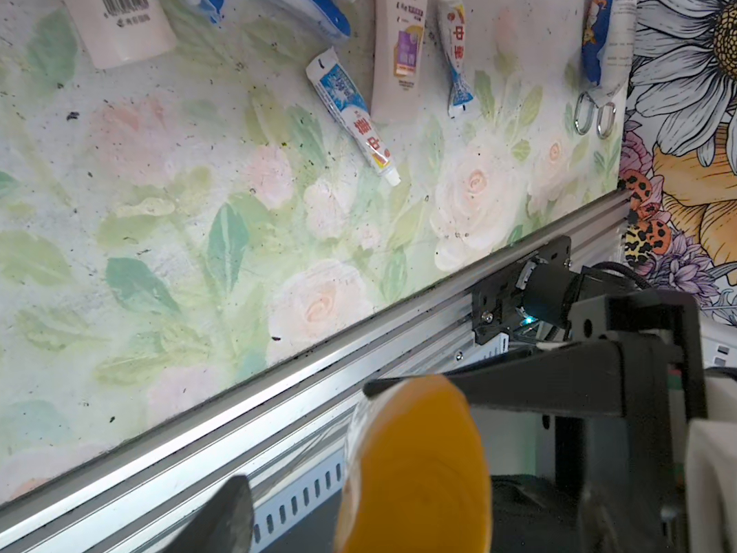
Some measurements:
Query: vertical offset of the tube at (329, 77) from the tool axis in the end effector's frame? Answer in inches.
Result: up: 1.6 in
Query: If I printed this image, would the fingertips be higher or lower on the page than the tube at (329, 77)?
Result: lower
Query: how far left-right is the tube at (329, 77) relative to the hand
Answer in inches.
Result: left: 2.5 in
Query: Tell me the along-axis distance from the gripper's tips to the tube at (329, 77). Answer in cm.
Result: 26.1 cm
